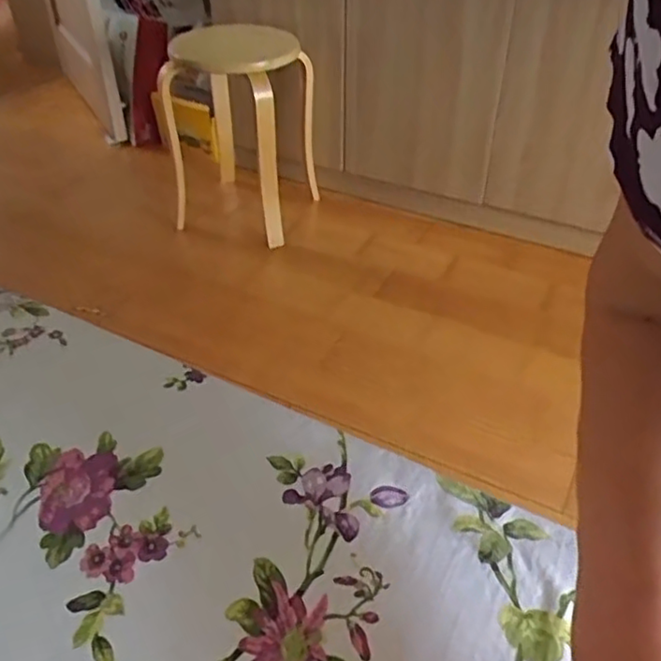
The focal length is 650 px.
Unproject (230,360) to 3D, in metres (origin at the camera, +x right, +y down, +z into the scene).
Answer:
(-0.197, 0.060, 1.280)

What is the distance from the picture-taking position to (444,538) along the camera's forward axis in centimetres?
42.6

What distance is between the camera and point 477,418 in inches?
47.66

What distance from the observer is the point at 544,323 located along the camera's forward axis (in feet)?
4.59

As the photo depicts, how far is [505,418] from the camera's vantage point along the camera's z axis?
120.7 centimetres

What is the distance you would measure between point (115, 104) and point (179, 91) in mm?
437

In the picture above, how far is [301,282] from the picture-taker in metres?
1.57

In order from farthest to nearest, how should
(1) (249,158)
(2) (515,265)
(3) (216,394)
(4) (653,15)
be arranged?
1. (1) (249,158)
2. (2) (515,265)
3. (3) (216,394)
4. (4) (653,15)

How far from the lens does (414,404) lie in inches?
48.65

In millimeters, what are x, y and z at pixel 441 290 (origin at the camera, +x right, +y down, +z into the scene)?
(255, -92, 1494)

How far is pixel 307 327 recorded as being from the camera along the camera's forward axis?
56.71 inches

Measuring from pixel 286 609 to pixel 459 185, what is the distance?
4.385ft

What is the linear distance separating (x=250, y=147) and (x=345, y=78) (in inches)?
16.68

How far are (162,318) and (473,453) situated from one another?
673 millimetres

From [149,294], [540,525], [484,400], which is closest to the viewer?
[540,525]

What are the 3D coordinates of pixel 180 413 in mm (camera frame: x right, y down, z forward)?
(-120, 66, 519)

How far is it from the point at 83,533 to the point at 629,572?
1.074 feet

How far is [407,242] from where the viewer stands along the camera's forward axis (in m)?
1.65

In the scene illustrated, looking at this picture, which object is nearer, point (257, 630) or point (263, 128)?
point (257, 630)

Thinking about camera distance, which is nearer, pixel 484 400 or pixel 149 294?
pixel 484 400

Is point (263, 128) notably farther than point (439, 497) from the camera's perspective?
Yes

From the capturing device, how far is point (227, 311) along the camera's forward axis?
56.37 inches

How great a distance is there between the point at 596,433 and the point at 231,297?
1203mm
